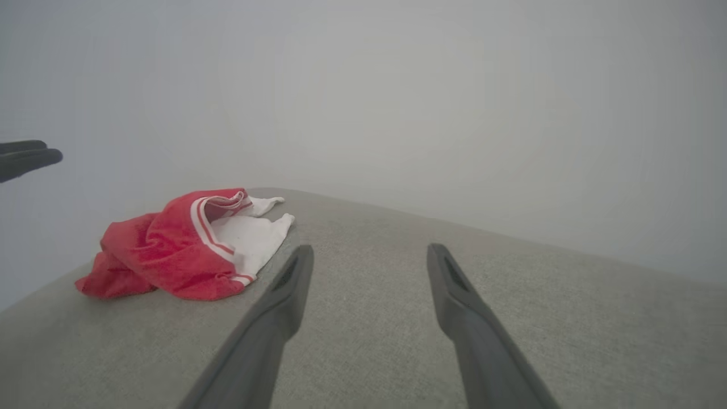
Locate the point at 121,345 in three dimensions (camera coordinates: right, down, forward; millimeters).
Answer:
(-219, 131, 245)

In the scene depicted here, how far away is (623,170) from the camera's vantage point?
354mm

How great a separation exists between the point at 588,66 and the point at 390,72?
26.1cm

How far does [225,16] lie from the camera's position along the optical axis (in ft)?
1.69

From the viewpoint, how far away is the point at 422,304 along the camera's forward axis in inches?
9.47

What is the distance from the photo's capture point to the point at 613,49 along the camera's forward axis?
0.31 metres

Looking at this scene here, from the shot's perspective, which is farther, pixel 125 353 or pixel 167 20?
pixel 167 20

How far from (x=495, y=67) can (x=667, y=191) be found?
0.27 m

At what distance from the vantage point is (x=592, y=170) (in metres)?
0.37

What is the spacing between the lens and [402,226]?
35.9 cm

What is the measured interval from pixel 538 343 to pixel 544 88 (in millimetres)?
317

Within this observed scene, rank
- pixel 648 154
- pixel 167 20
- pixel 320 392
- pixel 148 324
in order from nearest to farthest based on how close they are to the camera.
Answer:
pixel 320 392
pixel 148 324
pixel 648 154
pixel 167 20

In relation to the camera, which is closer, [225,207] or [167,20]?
[225,207]

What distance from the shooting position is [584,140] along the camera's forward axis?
1.186ft

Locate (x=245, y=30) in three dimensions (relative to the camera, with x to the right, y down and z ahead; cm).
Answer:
(-22.3, -32.6, 52.6)

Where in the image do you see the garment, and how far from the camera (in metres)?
(176,250), 0.288 metres

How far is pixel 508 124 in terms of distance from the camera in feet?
1.31

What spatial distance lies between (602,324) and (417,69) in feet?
1.25
